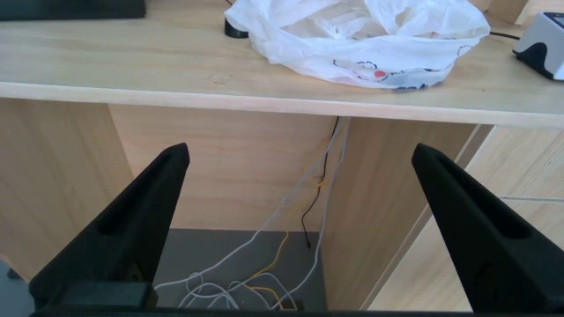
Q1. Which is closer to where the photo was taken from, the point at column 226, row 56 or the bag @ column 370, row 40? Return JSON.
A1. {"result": "bag @ column 370, row 40"}

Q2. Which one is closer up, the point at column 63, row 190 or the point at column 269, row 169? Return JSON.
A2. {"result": "point at column 63, row 190"}

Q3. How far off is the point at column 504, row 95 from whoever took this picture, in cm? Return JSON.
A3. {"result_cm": 37.7}

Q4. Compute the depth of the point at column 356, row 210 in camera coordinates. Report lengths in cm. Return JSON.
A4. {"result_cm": 80.4}

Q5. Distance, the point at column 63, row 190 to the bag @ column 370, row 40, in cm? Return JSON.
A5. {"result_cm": 74.3}

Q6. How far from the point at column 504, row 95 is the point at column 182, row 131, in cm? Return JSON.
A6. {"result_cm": 81.0}

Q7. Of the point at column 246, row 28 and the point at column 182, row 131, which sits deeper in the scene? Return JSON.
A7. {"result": "point at column 182, row 131"}

